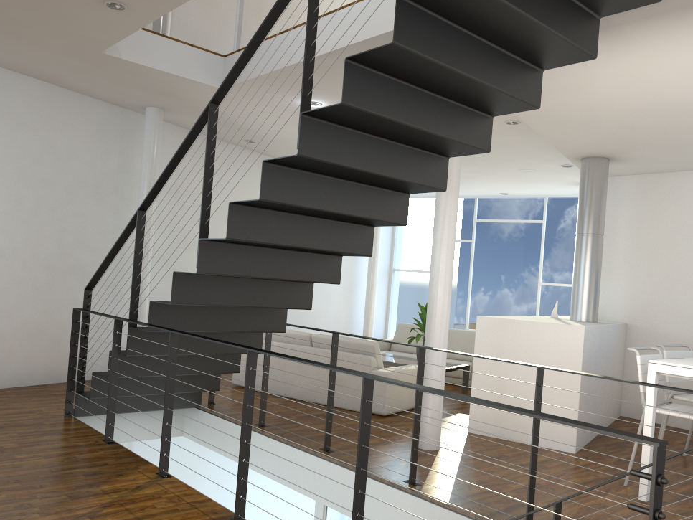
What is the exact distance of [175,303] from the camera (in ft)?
10.7

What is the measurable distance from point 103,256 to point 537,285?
5.77 m

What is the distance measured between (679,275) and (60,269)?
5.21 m

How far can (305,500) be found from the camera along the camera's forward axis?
820 cm

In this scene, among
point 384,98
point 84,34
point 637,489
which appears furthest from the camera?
point 84,34

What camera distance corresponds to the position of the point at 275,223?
3.06m

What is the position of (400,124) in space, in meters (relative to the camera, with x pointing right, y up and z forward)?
(0.22, 0.55, 2.58)

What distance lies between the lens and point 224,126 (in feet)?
20.0

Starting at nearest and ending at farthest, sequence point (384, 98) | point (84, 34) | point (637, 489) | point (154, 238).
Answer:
point (384, 98)
point (637, 489)
point (84, 34)
point (154, 238)

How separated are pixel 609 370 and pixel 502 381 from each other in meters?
1.20

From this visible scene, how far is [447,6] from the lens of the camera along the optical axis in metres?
2.24

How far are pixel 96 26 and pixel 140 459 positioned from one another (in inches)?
98.7

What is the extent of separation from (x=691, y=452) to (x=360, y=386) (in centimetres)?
241

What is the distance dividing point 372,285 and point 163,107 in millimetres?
4276

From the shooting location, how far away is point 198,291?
11.0ft

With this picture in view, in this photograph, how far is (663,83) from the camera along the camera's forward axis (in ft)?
11.2

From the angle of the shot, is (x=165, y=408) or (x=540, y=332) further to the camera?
(x=540, y=332)

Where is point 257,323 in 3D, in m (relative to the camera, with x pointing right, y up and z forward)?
(-0.55, -0.39, 3.88)

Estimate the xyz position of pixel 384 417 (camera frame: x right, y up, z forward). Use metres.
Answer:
(0.29, -1.21, 4.87)

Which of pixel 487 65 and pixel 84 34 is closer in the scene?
pixel 487 65

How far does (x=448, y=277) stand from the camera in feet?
13.1

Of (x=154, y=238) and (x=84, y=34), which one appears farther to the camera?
(x=154, y=238)

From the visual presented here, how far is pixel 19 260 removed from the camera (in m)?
4.92
